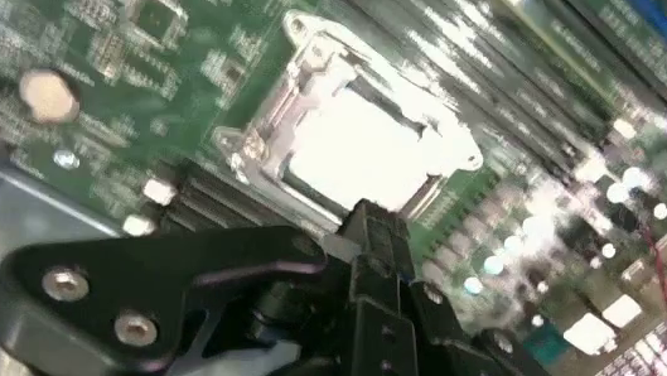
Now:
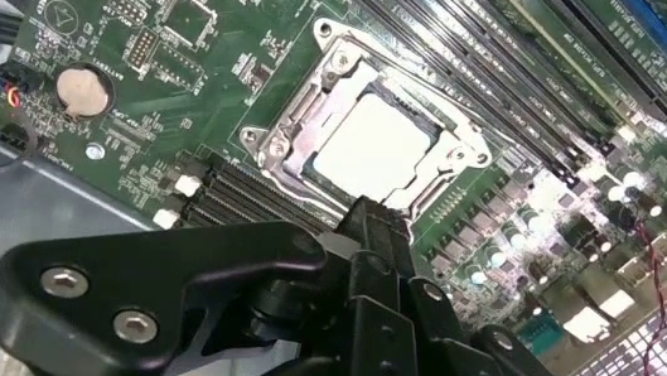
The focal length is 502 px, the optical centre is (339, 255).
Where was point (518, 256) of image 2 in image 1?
[515, 263]
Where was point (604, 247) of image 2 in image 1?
[606, 251]
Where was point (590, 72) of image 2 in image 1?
[582, 64]
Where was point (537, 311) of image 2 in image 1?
[537, 320]
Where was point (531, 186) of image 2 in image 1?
[525, 187]
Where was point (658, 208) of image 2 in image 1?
[664, 209]
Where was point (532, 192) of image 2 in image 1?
[527, 194]
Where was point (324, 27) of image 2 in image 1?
[295, 22]
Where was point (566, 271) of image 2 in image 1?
[568, 279]
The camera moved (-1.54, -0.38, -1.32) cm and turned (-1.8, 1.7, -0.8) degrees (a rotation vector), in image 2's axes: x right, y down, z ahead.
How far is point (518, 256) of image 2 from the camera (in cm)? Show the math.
Match in image 1: (515, 263)
Lens distortion: small
Without the rotation = (515, 263) rotated by (1.8, -1.7, 0.8) degrees = (498, 250)
Disparity in x = 498 - 518 = -20 px
Pixels from centre = 498 - 339 = 159 px
Depth = (focal length * move right - pixels from centre * move ahead) / disparity = (502 * (-1.54) - 159 * (-1.32)) / (-20) = (-773.08 - (-209.88)) / (-20) = -563.2 / (-20) = 28.2 cm
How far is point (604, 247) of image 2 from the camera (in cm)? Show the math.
Match in image 1: (606, 251)
Lens distortion: small
Without the rotation = (606, 251) rotated by (1.8, -1.7, 0.8) degrees = (587, 239)
Disparity in x = 587 - 604 = -17 px
Pixels from centre = 587 - 339 = 248 px
Depth = (focal length * move right - pixels from centre * move ahead) / disparity = (502 * (-1.54) - 248 * (-1.32)) / (-17) = (-773.08 - (-327.36)) / (-17) = -445.72 / (-17) = 26.2 cm
